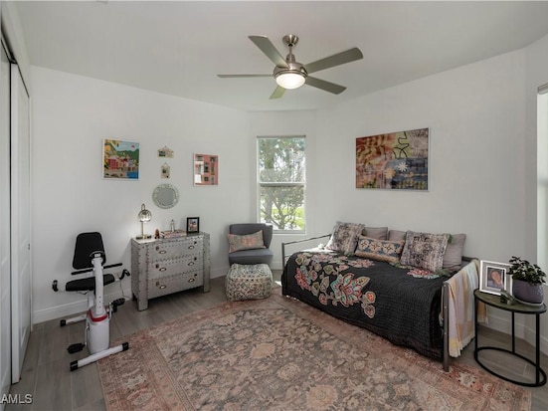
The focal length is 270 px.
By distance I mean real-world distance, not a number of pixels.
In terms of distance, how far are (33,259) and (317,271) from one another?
10.2 feet

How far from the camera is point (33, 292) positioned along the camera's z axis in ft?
9.94

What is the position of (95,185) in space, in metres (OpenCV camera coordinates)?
(-2.16, -0.24, 3.40)

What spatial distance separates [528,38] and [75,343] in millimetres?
4984

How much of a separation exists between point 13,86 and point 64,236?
170 cm

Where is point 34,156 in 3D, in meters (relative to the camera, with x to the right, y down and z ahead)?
(-2.57, -0.52, 3.04)

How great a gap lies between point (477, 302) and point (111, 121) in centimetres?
451

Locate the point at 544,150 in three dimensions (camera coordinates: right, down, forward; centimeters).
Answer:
(247, -50, 237)

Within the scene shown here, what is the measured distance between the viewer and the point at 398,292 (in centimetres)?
244

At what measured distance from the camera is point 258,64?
9.48 feet

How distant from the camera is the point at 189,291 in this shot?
12.7 feet

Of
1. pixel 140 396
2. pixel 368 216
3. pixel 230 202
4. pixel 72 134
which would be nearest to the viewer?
pixel 140 396

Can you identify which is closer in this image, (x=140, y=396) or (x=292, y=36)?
(x=140, y=396)

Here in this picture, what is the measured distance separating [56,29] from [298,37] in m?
2.05

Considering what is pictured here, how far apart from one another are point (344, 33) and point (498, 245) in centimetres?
259

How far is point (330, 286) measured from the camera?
2.99m

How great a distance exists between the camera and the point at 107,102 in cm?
345

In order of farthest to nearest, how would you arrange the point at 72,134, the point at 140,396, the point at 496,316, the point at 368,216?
the point at 368,216 > the point at 72,134 > the point at 496,316 > the point at 140,396

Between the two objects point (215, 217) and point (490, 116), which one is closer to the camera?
point (490, 116)

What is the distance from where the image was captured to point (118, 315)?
10.3 feet

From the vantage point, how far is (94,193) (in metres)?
3.40

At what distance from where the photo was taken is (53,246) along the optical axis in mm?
3143
